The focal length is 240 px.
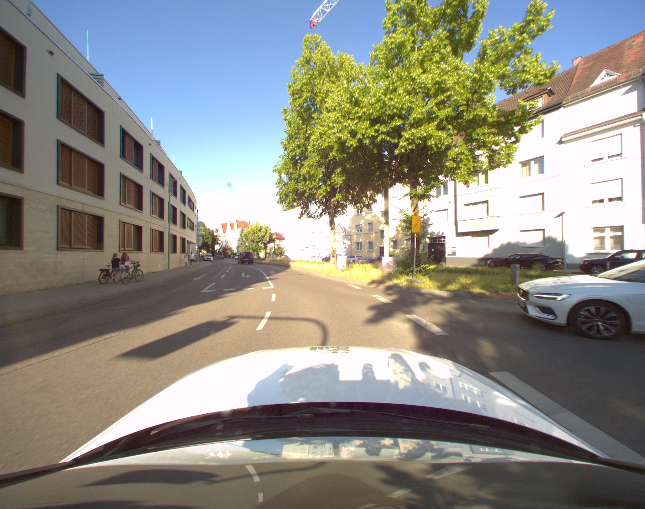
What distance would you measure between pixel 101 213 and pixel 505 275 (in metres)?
22.0

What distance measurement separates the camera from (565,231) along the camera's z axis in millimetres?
19325

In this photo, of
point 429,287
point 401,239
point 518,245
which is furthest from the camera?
point 401,239

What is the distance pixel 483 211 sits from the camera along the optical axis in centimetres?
2408

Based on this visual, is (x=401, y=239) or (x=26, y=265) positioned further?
(x=401, y=239)

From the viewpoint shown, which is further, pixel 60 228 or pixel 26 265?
pixel 60 228

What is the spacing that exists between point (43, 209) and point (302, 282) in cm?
1171

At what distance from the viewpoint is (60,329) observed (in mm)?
5473

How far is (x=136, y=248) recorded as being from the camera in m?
18.5

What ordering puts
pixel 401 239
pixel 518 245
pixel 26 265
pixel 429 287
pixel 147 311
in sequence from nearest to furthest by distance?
1. pixel 147 311
2. pixel 429 287
3. pixel 26 265
4. pixel 518 245
5. pixel 401 239

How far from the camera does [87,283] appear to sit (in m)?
13.0

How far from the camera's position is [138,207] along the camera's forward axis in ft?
60.7

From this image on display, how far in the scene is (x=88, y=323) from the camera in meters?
5.83

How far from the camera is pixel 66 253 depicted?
470 inches

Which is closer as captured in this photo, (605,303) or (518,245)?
(605,303)

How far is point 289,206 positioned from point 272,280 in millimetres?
8571

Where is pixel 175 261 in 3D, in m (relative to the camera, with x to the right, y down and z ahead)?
(-16.01, 0.80, 27.05)

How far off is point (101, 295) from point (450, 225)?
29.5m

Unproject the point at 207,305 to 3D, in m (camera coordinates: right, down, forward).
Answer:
(-3.46, 1.54, 7.46)

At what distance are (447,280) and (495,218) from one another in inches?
687

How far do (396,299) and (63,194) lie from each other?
15.7 metres

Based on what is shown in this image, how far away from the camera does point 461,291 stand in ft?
26.6

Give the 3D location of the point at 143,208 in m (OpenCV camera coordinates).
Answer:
(-13.75, -3.48, 19.13)
